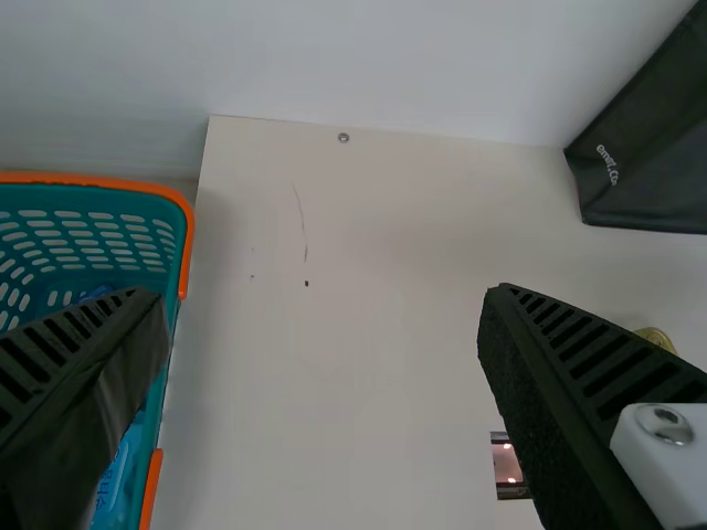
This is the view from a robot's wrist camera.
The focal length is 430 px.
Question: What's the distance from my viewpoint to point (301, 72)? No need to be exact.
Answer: Somewhere near 49 cm.

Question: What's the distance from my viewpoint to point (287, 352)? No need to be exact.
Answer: Somewhere near 43 cm.

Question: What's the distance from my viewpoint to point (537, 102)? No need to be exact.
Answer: Somewhere near 54 cm.

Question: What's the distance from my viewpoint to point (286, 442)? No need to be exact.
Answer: Somewhere near 40 cm.

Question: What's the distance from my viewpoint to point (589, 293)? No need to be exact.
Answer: Somewhere near 52 cm.

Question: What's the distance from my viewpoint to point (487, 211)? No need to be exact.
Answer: Somewhere near 55 cm.

